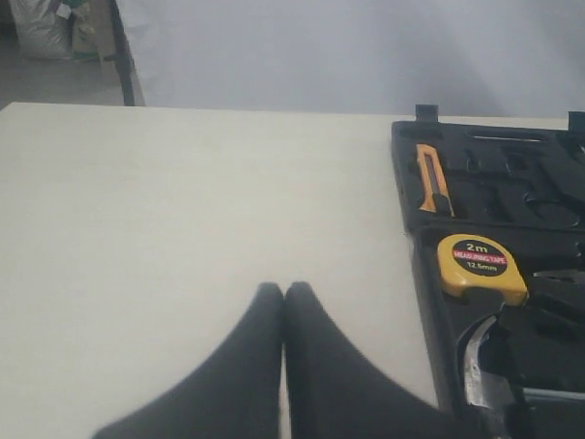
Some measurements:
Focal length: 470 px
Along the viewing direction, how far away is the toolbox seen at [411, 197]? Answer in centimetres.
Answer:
41.0 cm
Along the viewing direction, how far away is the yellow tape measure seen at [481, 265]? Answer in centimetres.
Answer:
33.3 cm
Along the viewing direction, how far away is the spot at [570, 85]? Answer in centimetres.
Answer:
68.4 cm
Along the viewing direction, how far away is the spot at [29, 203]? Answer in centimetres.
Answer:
45.5 cm
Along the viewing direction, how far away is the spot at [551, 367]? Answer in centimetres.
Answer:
29.8 cm
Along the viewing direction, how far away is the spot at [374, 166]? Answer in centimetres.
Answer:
48.5 cm
